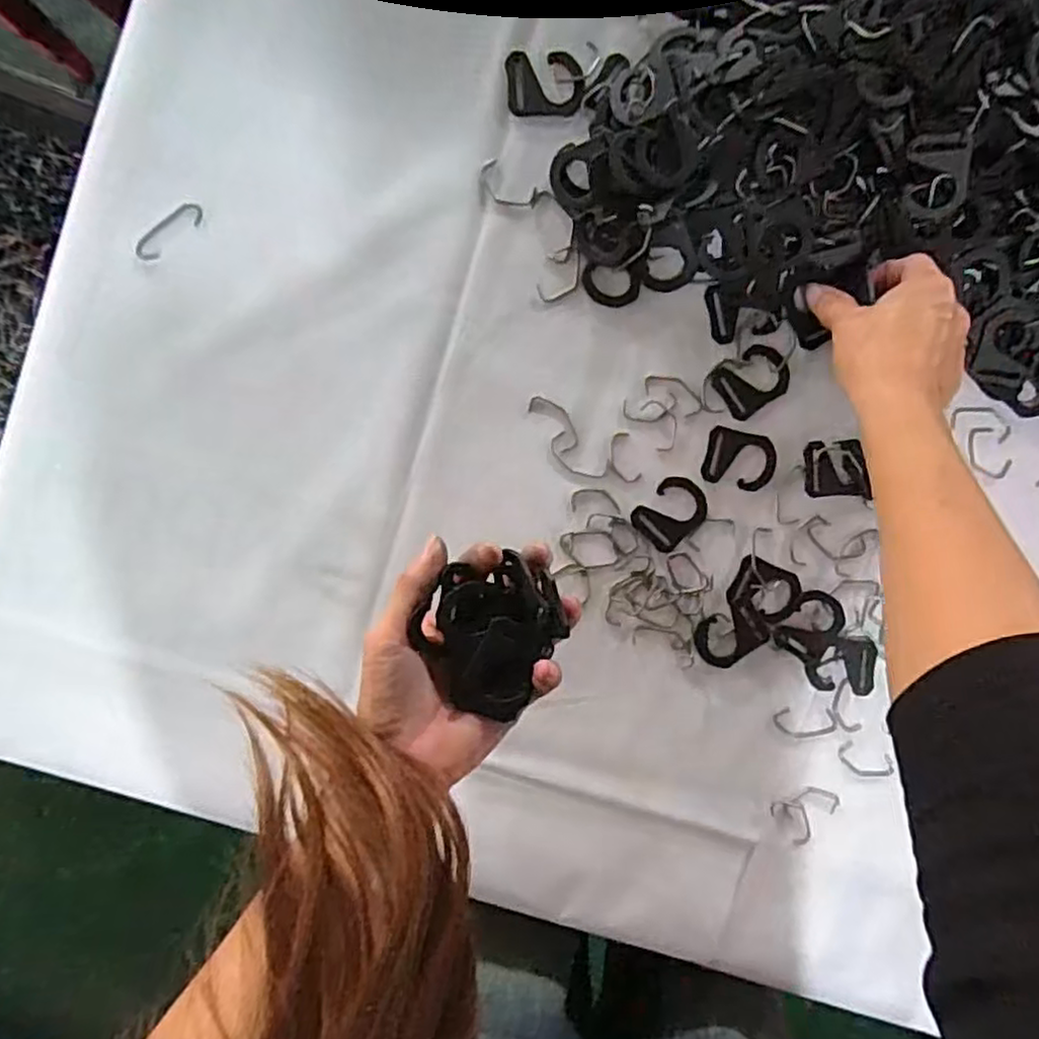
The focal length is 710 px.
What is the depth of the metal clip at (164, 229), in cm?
40.5
